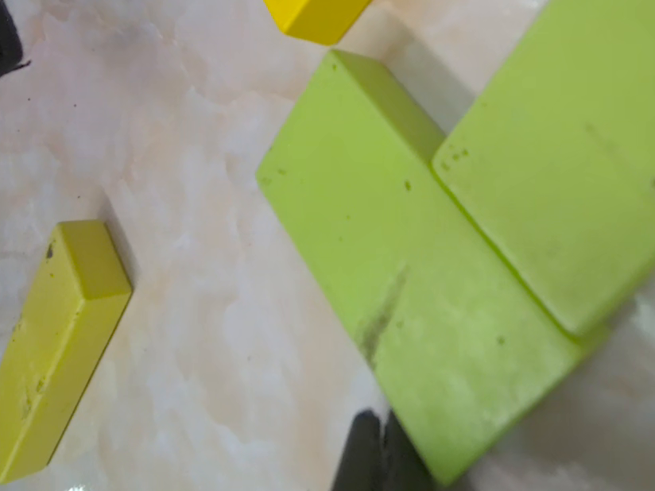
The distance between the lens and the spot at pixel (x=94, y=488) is 19cm.
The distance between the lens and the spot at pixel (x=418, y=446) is 8cm.
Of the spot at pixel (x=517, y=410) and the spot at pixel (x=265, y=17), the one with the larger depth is the spot at pixel (x=265, y=17).
